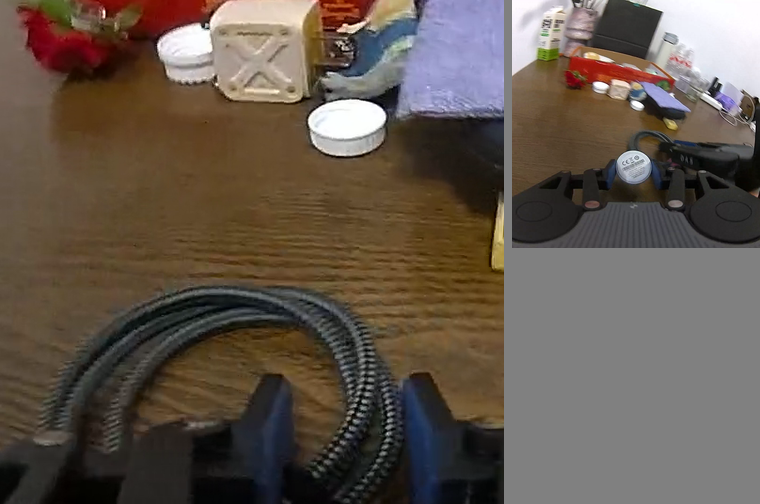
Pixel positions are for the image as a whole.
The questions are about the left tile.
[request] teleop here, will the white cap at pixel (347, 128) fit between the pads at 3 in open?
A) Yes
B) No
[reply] A) Yes
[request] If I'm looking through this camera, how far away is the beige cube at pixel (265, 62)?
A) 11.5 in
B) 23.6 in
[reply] A) 11.5 in
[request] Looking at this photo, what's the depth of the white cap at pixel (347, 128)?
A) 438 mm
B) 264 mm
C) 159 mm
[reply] B) 264 mm
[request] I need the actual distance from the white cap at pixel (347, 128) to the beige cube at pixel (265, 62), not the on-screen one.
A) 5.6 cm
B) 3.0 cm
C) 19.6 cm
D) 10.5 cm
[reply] A) 5.6 cm
